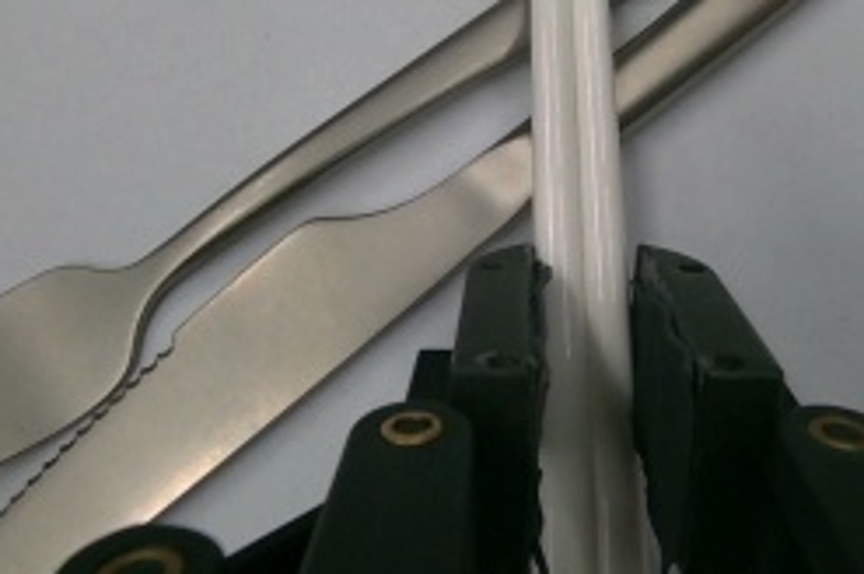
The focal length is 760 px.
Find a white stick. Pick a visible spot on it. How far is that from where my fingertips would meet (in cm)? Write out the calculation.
Where the fingertips would meet: pixel (566, 296), depth ~ 11.2 cm
White stick: pixel (578, 96), depth ~ 10.4 cm
Ahead = object depth - fingertip depth = 10.4 - 11.2 = -0.8 cm
Right of the fingertips ~ 0.1 cm
Down from the fingertips ~ -2.8 cm
Straight-line distance = sqrt(ahead**2 + right**2 + down**2) = sqrt((-0.8)**2 + 0.1**2 + (-2.8)**2) = 2.9 cm
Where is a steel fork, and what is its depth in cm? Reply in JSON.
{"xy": [278, 176], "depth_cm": 11.6}
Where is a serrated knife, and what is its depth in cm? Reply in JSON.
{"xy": [344, 267], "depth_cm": 11.3}
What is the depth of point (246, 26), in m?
0.12
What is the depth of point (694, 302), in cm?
7.7
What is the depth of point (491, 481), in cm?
6.7
